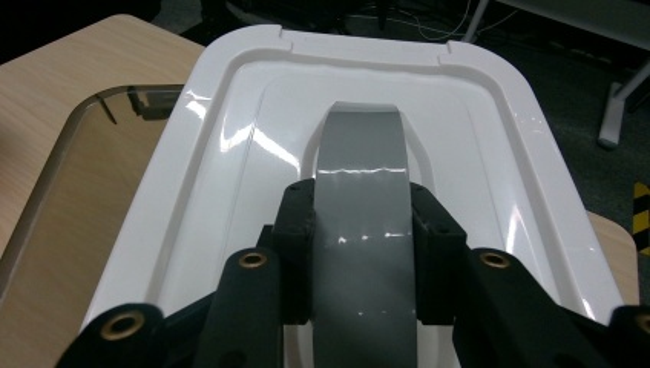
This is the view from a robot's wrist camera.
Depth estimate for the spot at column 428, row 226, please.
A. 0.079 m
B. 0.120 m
A.
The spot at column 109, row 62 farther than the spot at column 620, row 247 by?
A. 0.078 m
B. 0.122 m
B.
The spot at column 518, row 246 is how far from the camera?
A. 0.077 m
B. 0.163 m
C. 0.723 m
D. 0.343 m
B.
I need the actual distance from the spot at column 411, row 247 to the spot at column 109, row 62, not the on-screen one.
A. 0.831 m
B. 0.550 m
B.
